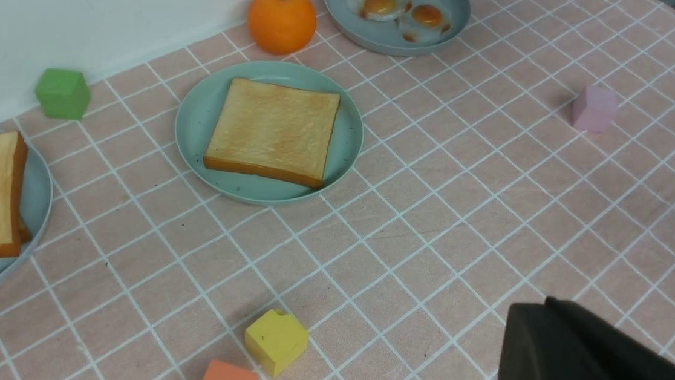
estimated 3D distance, pixel (355,314) to pixel (666,124): 0.47 metres
which farther pixel (104,330) or pixel (377,87): pixel (377,87)
lens-to-pixel (355,314) distance: 0.48 metres
pixel (225,270) z-depth: 0.49 metres
pixel (666,124) depth: 0.67 metres
